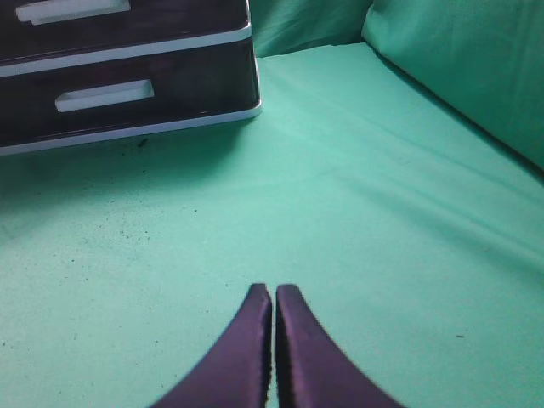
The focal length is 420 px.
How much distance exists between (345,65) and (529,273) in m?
0.325

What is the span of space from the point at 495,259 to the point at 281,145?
214 mm

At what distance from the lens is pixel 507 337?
0.262 meters

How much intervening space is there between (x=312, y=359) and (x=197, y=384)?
0.069ft

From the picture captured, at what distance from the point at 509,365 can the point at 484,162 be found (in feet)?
0.619

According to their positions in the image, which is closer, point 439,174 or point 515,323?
point 515,323

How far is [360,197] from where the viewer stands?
363 mm

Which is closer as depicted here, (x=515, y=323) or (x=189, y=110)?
(x=515, y=323)

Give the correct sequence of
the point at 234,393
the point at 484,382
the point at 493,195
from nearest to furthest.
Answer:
the point at 234,393, the point at 484,382, the point at 493,195

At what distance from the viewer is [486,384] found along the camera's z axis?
24.3 centimetres

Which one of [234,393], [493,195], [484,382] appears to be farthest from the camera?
[493,195]

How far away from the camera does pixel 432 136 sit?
16.18 inches

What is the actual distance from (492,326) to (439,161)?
163mm

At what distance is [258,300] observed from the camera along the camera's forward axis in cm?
10.5

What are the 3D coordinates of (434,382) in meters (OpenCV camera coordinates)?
(0.094, 0.113, 0.245)

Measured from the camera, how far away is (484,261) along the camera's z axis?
0.304 meters

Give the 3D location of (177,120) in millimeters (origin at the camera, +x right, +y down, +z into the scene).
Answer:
(-107, -76, 462)

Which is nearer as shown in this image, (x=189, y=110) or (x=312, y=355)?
(x=312, y=355)

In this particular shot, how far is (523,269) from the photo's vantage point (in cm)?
29.6

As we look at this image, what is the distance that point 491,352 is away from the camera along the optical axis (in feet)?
0.841

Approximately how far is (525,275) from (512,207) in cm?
6.7

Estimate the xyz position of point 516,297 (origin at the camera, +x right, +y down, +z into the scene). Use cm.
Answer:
(16.1, 7.3, 28.0)

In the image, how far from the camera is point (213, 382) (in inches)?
2.75
